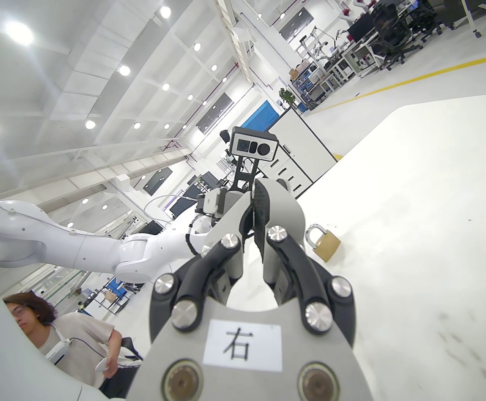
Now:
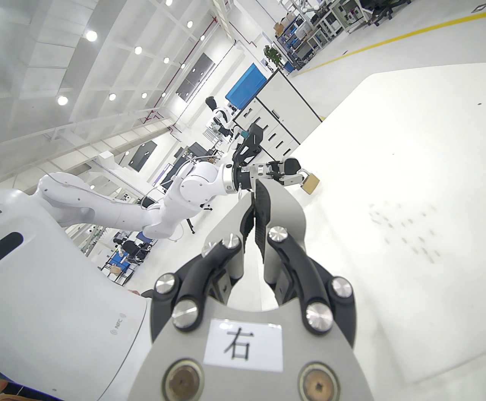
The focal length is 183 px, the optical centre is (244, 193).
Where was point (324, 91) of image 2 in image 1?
[338, 130]
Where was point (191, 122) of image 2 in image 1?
[206, 152]
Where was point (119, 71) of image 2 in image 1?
[145, 103]
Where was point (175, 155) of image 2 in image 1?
[188, 183]
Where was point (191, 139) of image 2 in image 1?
[205, 168]
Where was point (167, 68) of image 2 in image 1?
[190, 104]
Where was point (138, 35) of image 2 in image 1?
[167, 74]
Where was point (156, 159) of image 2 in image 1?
[170, 185]
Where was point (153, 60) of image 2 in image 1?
[179, 96]
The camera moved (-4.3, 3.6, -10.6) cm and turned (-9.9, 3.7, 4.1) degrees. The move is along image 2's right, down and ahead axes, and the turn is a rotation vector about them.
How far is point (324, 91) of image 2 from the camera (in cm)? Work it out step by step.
In image 1: (338, 130)
Lens distortion: small
With the camera's turn undone = (338, 130) rotated by (9.9, -3.7, -4.1) degrees = (324, 88)
Shift in y = 88 − 91 = -3 px, too small to triangulate
Depth by eye ≈ 286.8 cm
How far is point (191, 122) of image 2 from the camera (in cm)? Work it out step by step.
In image 1: (206, 152)
Lens distortion: small
With the camera's turn undone = (206, 152) rotated by (9.9, -3.7, -4.1) degrees = (187, 120)
Shift in x = 187 − 191 = -4 px, too small to triangulate
Depth by eye ≈ 545.1 cm
